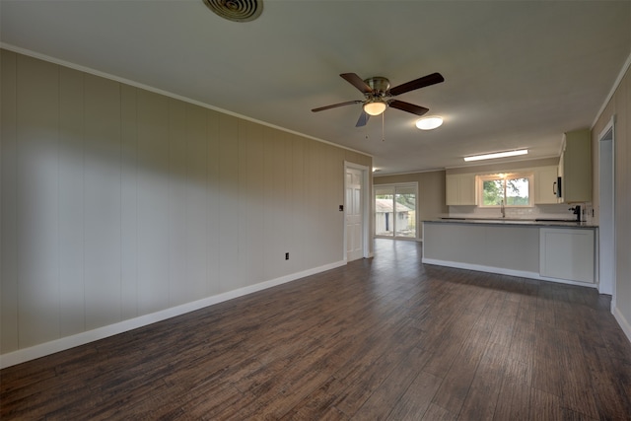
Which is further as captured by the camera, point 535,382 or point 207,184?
point 207,184

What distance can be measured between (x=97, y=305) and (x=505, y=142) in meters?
6.70

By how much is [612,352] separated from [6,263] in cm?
503

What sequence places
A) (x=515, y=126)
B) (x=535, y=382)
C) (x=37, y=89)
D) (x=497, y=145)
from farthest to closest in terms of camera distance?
(x=497, y=145)
(x=515, y=126)
(x=37, y=89)
(x=535, y=382)

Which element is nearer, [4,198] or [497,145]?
[4,198]

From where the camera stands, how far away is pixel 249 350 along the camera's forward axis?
7.40 ft

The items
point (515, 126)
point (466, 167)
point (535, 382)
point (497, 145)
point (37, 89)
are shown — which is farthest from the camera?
point (466, 167)

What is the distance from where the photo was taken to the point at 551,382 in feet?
5.97

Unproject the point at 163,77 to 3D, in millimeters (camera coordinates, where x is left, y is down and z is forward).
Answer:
(1509, -1318, 2529)

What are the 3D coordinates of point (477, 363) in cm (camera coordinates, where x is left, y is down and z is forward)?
(-130, 123, 205)

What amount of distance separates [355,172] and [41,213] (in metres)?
5.07

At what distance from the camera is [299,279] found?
4.40 metres

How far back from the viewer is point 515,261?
181 inches

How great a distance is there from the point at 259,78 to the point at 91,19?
49.7 inches

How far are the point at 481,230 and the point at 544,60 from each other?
11.2 ft

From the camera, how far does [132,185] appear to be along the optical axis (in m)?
2.63

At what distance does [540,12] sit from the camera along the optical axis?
5.47 feet

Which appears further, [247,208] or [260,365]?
[247,208]

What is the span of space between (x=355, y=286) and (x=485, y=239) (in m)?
2.84

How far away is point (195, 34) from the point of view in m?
1.90

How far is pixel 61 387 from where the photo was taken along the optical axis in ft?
5.92

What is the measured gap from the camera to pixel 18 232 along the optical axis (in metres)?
2.06

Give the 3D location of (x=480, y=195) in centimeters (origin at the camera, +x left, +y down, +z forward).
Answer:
(-480, -43, 743)
